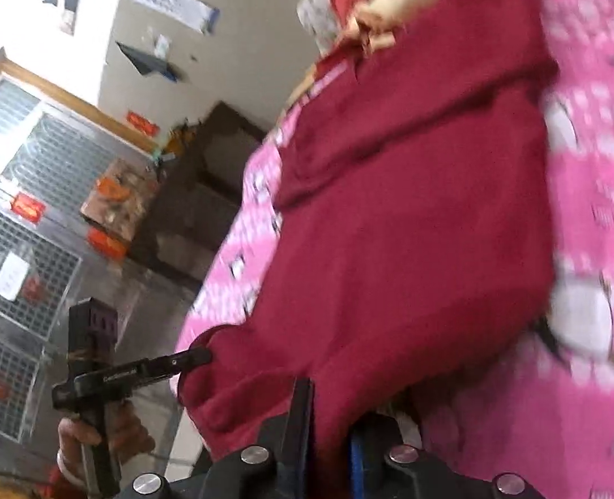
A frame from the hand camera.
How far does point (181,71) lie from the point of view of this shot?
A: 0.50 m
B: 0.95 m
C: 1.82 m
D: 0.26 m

C: 1.82 m

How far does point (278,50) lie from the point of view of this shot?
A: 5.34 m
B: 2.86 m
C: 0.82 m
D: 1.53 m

D: 1.53 m

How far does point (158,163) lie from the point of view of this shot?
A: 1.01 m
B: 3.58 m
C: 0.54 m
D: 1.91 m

D: 1.91 m

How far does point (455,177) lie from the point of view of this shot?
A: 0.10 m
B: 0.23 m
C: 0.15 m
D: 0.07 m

B: 0.23 m

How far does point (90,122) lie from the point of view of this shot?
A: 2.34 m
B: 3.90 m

A: 2.34 m

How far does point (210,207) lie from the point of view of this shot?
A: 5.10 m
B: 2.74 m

B: 2.74 m

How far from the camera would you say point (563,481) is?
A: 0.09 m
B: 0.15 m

A: 0.09 m

